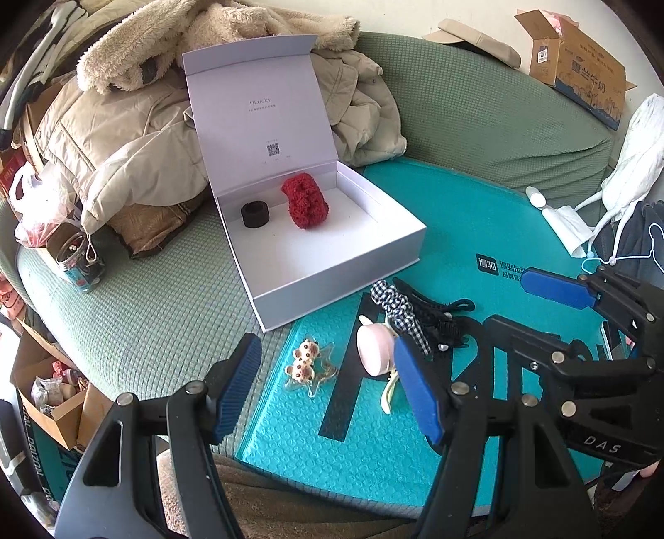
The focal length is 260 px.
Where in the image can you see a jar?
(76,258)

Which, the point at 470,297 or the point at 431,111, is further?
the point at 431,111

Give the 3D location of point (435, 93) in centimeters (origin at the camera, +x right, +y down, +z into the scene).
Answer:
(26.3, -42.8, 48.0)

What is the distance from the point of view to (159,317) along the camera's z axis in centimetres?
28.4

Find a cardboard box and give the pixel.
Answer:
(581, 62)

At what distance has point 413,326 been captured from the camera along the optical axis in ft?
0.82

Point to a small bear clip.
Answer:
(305, 363)

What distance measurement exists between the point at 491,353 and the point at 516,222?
327mm

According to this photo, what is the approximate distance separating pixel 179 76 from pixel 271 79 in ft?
0.67

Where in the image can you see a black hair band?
(254,213)

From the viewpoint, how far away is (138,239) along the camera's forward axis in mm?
355

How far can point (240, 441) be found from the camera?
0.647 ft

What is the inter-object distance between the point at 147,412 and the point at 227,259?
1.024 feet

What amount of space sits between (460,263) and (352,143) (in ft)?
1.01

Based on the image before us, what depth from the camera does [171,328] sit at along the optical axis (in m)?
0.27

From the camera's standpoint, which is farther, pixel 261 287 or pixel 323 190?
pixel 323 190

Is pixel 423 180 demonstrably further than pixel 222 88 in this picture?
Yes

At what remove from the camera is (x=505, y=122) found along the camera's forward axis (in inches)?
17.90

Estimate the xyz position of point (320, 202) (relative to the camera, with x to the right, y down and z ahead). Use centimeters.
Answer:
(-1.0, -9.3, 35.7)

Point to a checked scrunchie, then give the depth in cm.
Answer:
(394, 304), 25.7 cm

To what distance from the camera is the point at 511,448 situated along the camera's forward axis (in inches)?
1.94

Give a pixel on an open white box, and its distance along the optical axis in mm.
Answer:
[385, 253], 293 mm

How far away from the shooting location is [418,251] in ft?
1.08
